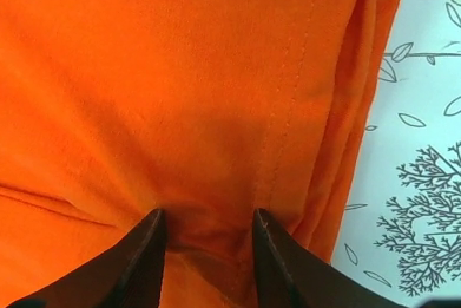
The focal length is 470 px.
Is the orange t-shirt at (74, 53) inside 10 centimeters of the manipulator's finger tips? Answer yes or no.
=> Yes.
